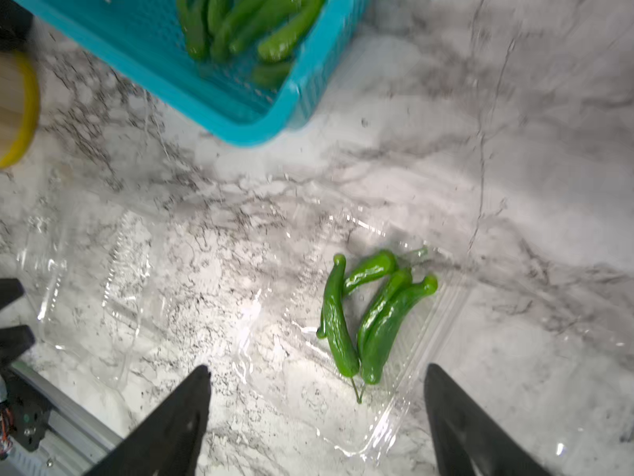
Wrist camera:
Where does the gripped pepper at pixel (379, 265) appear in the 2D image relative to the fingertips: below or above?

Above

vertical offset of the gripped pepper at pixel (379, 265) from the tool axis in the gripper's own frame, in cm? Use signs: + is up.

-4.2

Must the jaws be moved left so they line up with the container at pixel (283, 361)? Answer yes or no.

Yes

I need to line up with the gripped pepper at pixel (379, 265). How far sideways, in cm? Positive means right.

5.3

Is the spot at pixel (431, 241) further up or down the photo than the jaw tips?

Up

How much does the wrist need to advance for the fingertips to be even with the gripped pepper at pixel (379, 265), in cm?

13.5

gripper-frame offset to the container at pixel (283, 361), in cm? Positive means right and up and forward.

(-3.6, -14.6, 12.7)

